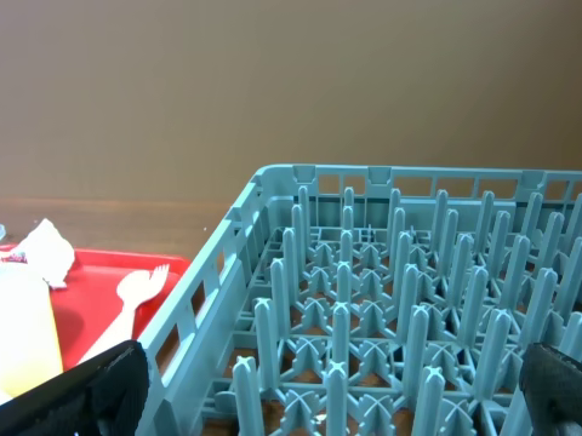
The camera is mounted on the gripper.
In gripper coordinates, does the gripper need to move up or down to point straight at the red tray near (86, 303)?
down
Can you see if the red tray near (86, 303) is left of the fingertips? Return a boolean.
true
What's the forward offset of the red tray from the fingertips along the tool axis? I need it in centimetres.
25.3 centimeters
